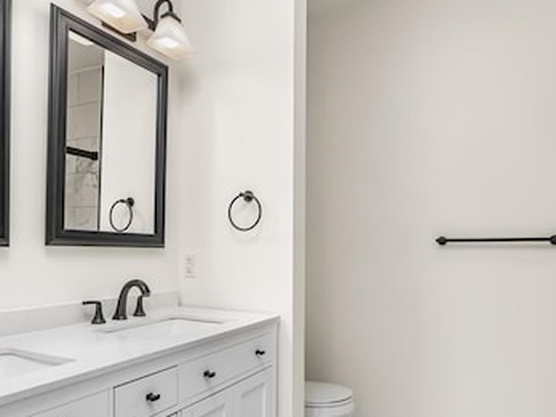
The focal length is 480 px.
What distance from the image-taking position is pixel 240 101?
205cm

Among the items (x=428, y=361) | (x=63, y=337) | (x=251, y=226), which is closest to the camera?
(x=63, y=337)

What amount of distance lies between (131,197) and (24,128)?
50 cm

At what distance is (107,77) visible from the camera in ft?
6.12

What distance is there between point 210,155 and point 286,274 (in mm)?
633

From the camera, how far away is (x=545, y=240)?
2273 mm

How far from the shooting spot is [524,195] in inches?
93.3

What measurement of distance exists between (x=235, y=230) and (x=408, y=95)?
1.31 meters

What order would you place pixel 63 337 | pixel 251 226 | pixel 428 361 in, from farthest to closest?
pixel 428 361 → pixel 251 226 → pixel 63 337

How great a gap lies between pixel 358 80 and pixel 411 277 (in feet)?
3.80

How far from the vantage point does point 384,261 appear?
267cm

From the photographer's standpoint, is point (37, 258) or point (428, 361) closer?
point (37, 258)

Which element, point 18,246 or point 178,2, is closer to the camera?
point 18,246

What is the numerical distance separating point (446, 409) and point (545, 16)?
6.64 ft

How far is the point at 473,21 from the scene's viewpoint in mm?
2569

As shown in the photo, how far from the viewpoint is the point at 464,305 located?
97.0 inches

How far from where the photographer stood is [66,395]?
38.7 inches

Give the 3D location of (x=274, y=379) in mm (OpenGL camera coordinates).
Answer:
(-16, -665, -1813)

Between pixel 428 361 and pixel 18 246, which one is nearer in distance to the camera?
pixel 18 246

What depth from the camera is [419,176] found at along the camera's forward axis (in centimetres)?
261

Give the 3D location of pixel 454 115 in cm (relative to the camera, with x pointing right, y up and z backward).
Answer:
(92, 47, -256)

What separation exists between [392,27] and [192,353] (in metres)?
2.19

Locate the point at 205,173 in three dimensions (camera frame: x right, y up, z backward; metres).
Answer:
(-0.32, 0.15, -2.13)
